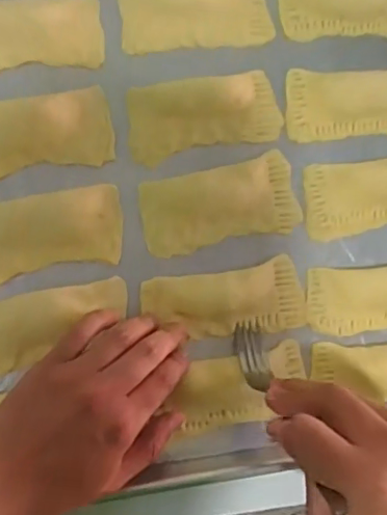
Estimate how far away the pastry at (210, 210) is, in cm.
43.8
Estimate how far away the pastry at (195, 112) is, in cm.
44.7
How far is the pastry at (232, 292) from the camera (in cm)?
43.9
